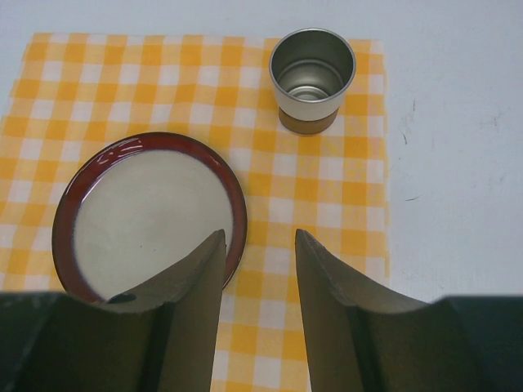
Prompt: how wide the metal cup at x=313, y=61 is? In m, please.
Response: 0.075 meters

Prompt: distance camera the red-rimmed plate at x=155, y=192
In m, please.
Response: 0.344 meters

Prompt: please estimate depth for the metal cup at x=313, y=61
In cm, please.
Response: 32.8 centimeters

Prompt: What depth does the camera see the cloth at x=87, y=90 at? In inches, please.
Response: 15.3 inches

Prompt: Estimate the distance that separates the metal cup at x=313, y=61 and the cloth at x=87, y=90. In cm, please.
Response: 27.5 centimeters

